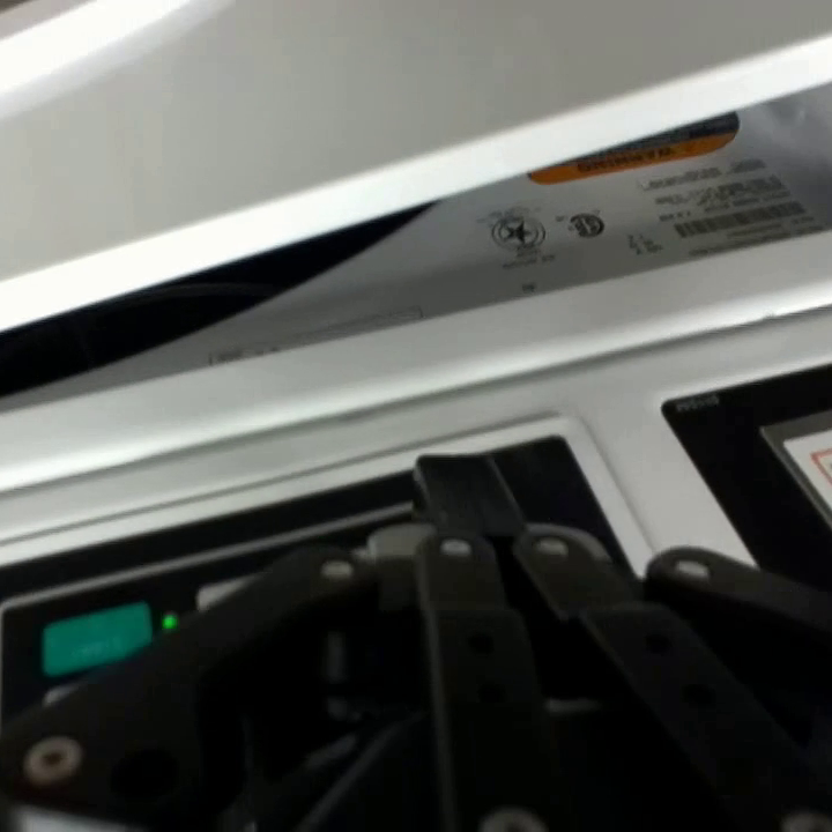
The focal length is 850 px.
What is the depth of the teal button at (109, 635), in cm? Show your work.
Actual span ≈ 2.4 cm
Edges: (42, 653), (151, 625)
Apparent span = √((151 - 42)² + (653 - 625)²) = 113 px
Distance = focal length · actual span / apparent span = 850 · 2.4 / 113 = 18.1 cm
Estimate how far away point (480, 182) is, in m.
0.213
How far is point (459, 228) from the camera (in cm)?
29.0
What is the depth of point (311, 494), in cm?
20.7
